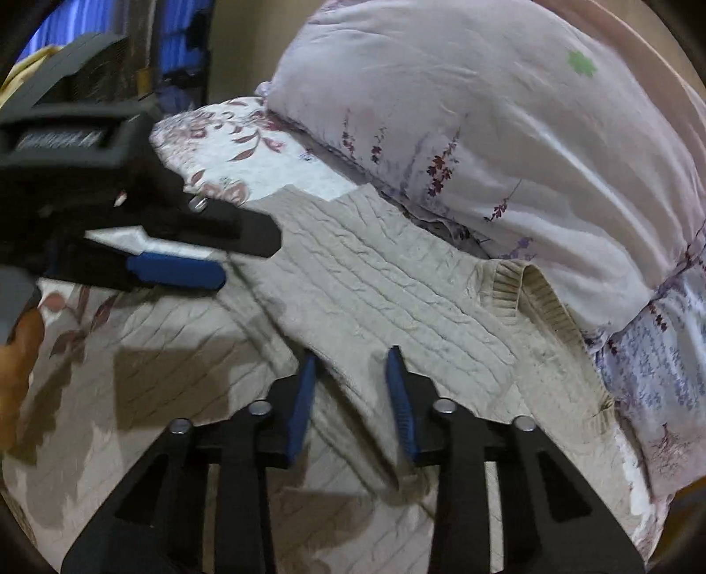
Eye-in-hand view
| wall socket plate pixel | not in frame |
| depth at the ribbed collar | 0.193m |
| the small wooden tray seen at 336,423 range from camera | can't see any small wooden tray |
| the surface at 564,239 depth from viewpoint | 0.166m |
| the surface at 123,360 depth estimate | 0.119m |
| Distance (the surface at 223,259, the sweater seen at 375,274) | 0.104m |
